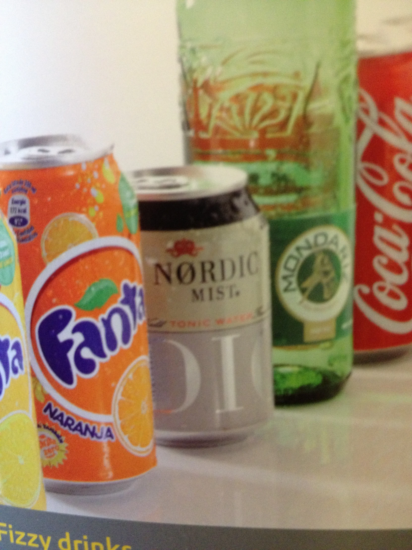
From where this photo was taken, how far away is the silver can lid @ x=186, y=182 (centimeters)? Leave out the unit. 52.0
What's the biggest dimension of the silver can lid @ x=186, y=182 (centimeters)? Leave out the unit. 4.9
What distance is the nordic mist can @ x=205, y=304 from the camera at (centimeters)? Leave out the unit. 51.6
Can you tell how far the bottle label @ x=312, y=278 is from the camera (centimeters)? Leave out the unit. 55.7
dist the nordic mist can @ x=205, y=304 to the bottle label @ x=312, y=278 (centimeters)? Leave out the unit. 6.4
